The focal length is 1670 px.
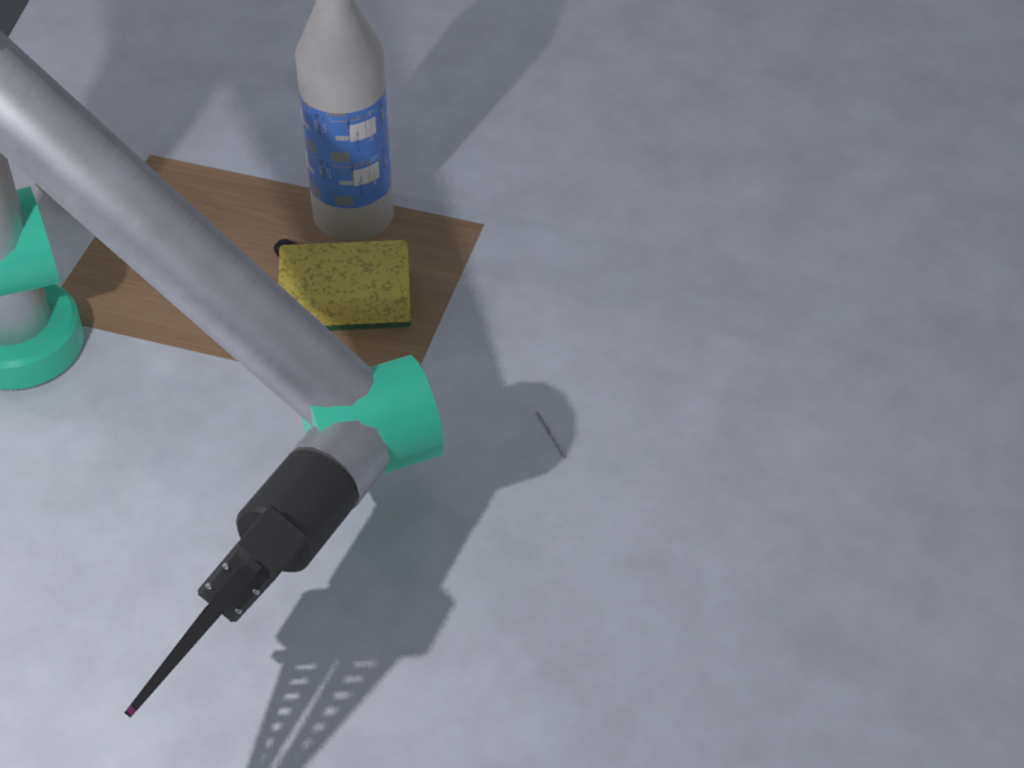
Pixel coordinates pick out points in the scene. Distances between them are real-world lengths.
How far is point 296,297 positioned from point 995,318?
61.9cm

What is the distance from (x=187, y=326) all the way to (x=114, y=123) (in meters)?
0.299

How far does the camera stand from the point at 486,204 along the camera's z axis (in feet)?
5.208

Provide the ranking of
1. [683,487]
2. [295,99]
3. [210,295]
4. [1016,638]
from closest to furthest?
1. [210,295]
2. [1016,638]
3. [683,487]
4. [295,99]

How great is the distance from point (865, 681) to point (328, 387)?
1.487ft

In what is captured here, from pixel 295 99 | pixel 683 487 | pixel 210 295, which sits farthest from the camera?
pixel 295 99

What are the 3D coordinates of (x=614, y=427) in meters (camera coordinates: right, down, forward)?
(0.086, 0.036, 1.405)

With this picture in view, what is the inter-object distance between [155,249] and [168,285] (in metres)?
0.029

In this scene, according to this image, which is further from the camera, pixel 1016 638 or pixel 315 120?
pixel 315 120

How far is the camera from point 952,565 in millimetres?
1313

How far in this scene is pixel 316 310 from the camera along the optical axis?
145.4 centimetres

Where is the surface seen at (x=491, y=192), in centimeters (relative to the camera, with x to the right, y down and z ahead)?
(-2.0, -18.3, 159.9)

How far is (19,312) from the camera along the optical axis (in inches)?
54.82

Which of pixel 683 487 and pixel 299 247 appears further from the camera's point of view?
pixel 299 247

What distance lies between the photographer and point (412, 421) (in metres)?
1.244

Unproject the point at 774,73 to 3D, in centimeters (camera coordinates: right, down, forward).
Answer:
(27.0, -31.9, 172.2)

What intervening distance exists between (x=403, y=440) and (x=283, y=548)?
0.149 metres

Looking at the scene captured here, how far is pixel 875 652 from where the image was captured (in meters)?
1.260

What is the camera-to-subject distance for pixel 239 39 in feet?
5.756

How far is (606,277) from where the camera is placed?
1.523m

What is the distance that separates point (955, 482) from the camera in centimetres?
136.8

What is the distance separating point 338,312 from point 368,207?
12.3cm

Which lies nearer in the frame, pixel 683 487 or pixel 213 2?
pixel 683 487
